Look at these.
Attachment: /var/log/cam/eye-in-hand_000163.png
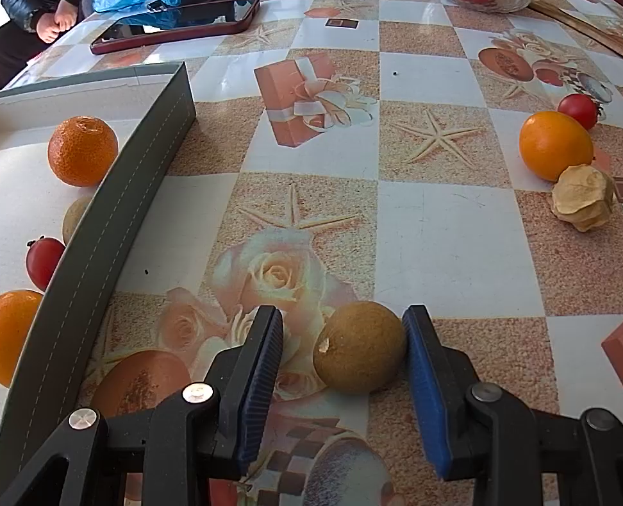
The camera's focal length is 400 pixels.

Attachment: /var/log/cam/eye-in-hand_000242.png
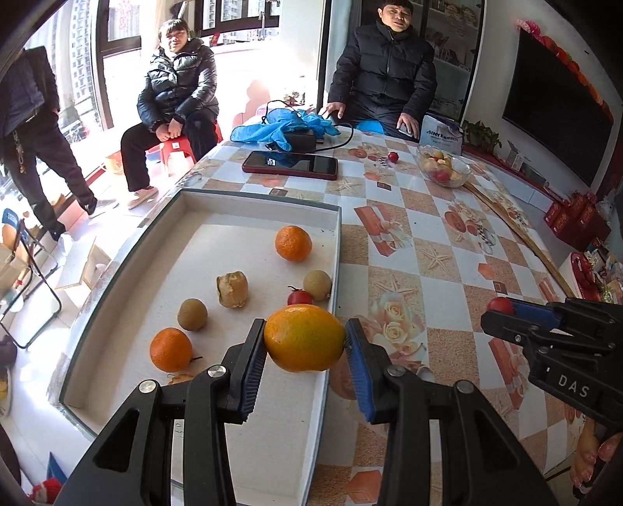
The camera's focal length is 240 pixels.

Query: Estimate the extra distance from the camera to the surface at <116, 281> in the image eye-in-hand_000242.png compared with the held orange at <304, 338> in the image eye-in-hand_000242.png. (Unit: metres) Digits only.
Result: 0.082
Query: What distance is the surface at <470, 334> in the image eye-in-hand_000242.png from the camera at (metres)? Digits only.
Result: 0.204
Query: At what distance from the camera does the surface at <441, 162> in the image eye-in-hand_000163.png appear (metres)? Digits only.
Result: 0.173
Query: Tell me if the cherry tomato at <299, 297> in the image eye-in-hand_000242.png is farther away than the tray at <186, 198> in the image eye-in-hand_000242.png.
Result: no
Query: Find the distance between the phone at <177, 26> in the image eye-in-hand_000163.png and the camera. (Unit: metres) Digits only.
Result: 0.293
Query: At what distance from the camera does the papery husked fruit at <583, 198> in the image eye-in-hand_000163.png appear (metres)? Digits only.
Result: 0.128
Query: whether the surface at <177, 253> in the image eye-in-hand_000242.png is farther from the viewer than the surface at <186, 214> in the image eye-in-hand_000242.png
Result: no
